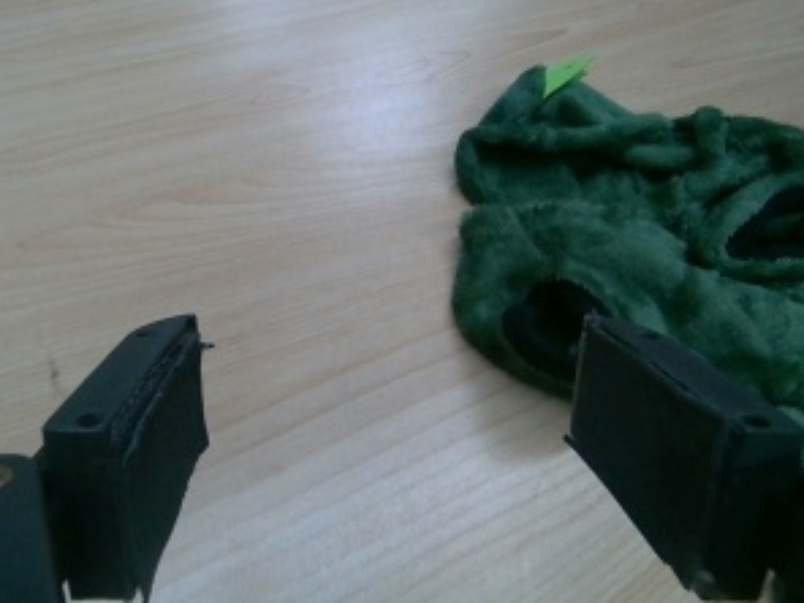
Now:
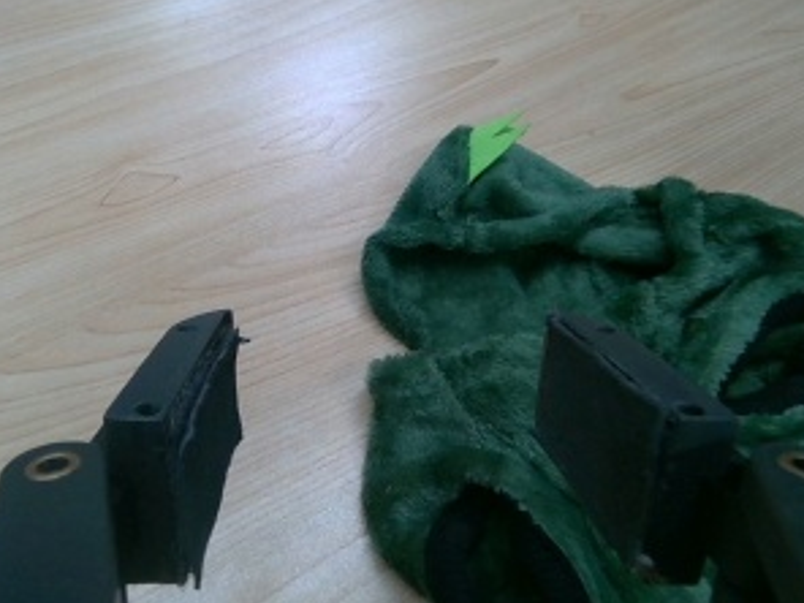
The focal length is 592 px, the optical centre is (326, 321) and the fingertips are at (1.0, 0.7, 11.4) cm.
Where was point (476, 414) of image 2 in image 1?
[542, 248]
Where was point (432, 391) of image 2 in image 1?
[509, 230]
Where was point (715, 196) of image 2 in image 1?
[738, 119]
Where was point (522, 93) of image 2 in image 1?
[586, 54]
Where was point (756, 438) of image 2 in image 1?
[753, 283]
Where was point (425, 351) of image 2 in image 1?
[505, 204]
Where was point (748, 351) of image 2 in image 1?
[752, 220]
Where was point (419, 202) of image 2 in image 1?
[502, 114]
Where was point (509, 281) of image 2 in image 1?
[569, 176]
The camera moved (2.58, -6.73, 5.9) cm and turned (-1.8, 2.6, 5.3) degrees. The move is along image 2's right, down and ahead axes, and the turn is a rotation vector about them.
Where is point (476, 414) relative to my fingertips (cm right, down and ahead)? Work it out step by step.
Same point in image 1: (542, 248)
Lens distortion: small
Without the rotation = (542, 248) rotated by (1.8, -2.6, -5.3) degrees = (505, 212)
Shift in y = 212 − 414 = -202 px
Pixels from centre = 212 − 321 = -109 px
Depth = (focal length × move down − pixels from centre × move ahead) / shift = (592 × (-6.73) − (-109) × 5.9) / (-202) = (-3984.16 − (-643.1)) / (-202) = -3341.06 / (-202) = 16.5 cm
Right of the camera = (x − centre x) × depth / focal length = (476 − 326) × 16.5 / 592 = 4.2 cm
Down from the camera = (y − centre y) × depth / focal length = (414 − 321) × 16.5 / 592 = 2.6 cm
Offset = (right, down, depth) − fingertips = (4.2, 2.6, 16.5) − (1.0, 0.7, 11.4) = (3.2, 1.9, 5.1) cm
Between the fingers? no
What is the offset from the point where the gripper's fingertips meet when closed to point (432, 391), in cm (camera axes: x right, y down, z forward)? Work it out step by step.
Same point in image 1: (509, 230)
Lens distortion: small
Without the rotation = (509, 230) rotated by (1.8, -2.6, -5.3) degrees = (471, 197)
Shift in y = 197 − 391 = -194 px
Pixels from centre = 197 − 321 = -124 px
Depth = (focal length × move down − pixels from centre × move ahead) / shift = (592 × (-6.73) − (-124) × 5.9) / (-194) = (-3984.16 − (-731.6)) / (-194) = -3252.56 / (-194) = 16.8 cm
Right of the camera = (x − centre x) × depth / focal length = (432 − 326) × 16.8 / 592 = 3.0 cm
Down from the camera = (y − centre y) × depth / focal length = (391 − 321) × 16.8 / 592 = 2.0 cm
Offset = (right, down, depth) − fingertips = (3.0, 2.0, 16.8) − (1.0, 0.7, 11.4) = (2.0, 1.3, 5.4) cm
Between the fingers? no
